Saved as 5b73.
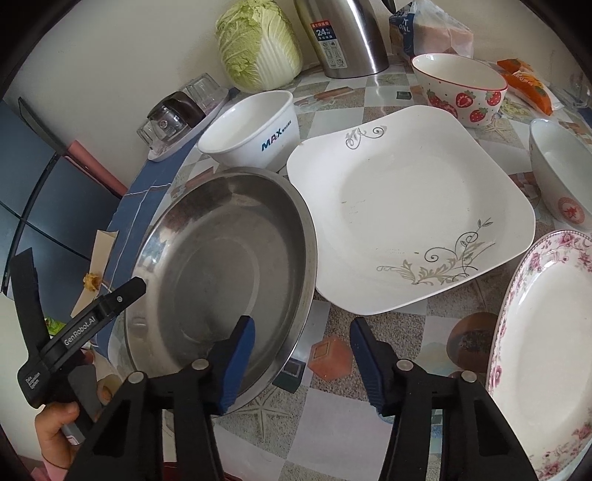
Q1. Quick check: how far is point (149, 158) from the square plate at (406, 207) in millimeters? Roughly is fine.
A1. 618

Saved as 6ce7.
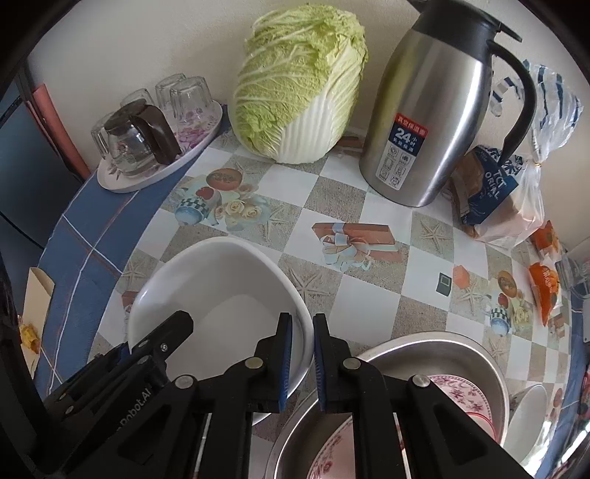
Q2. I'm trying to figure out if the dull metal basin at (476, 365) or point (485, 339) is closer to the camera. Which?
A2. dull metal basin at (476, 365)

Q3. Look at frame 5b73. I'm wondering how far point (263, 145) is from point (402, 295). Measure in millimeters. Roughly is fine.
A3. 174

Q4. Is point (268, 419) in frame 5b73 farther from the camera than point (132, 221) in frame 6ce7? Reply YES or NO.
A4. NO

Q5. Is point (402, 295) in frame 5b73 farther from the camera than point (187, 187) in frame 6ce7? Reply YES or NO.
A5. NO

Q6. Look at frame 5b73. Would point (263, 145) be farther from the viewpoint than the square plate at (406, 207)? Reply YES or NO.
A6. YES

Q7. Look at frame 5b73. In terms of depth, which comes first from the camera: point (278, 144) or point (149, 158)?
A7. point (278, 144)

